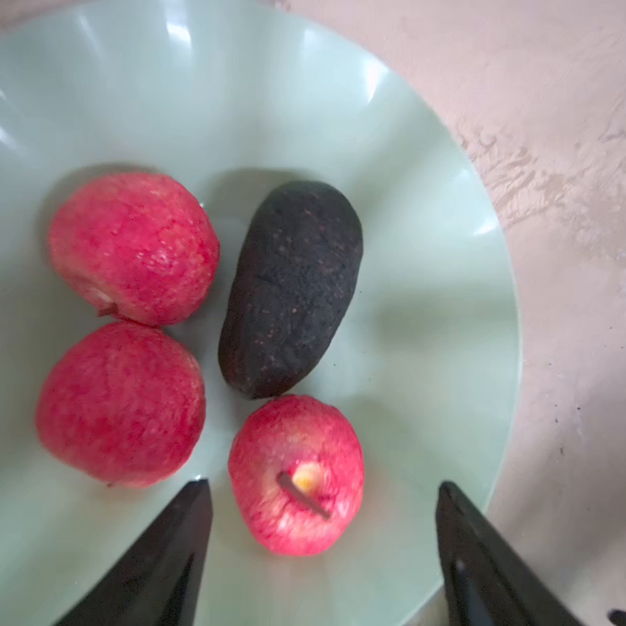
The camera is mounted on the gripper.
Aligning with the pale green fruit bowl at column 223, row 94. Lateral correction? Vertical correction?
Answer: Left 37 millimeters, up 94 millimeters
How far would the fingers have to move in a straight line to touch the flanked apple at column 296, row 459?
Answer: 38 millimeters
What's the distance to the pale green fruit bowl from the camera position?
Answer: 139 millimeters
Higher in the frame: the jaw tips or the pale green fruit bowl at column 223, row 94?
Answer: The pale green fruit bowl at column 223, row 94
